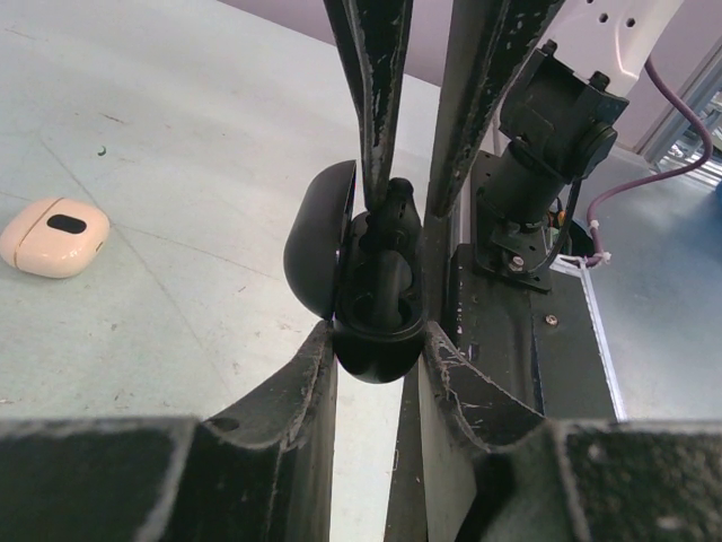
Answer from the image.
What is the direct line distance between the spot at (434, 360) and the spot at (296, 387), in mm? Best guess: 32 mm.
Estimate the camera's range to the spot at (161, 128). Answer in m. 0.409 m, roughly.
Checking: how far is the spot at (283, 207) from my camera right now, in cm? Approximately 38.3 cm.
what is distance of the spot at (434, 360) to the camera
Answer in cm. The spot at (434, 360) sits about 10.7 cm away.
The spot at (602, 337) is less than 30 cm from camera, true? Nope
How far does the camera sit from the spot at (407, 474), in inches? Looks like 10.2 in.
